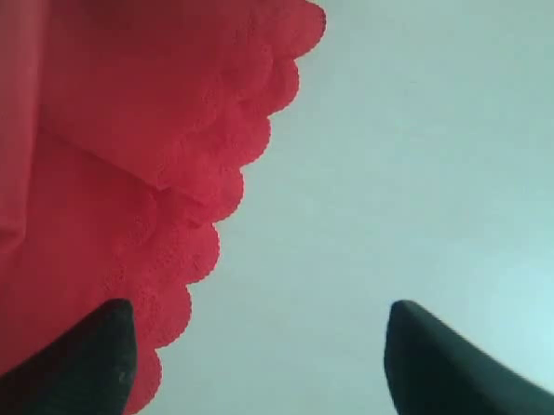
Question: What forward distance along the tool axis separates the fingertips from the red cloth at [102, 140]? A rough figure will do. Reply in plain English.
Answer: Around 14 centimetres forward.

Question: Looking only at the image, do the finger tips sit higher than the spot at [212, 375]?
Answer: Yes.

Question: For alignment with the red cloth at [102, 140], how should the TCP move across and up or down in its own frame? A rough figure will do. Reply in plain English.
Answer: Translate 8 centimetres left and 2 centimetres up.

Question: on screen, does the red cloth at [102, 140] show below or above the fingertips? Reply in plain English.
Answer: In the photo, the red cloth at [102, 140] is above the fingertips.

